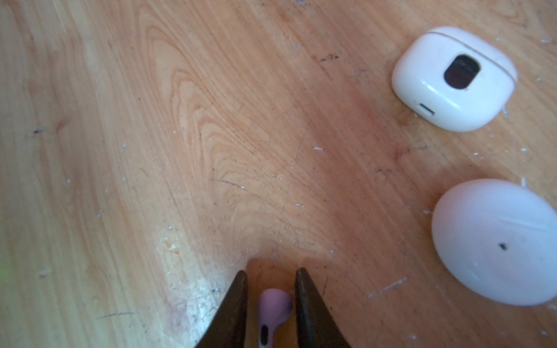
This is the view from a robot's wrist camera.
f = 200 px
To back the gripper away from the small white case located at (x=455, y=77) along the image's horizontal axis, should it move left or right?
left
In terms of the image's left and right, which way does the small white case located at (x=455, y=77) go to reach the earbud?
left
